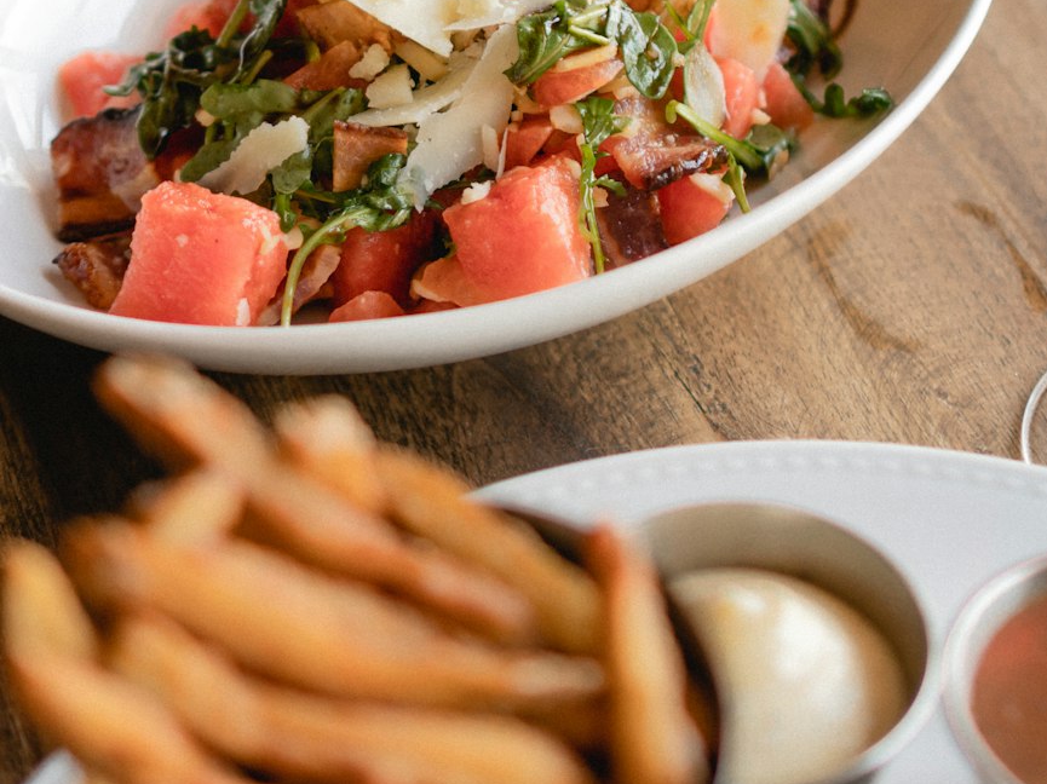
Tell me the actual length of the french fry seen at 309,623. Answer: Best guess, 0.075 m.
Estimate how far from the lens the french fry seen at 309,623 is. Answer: Approximately 0.348 m.
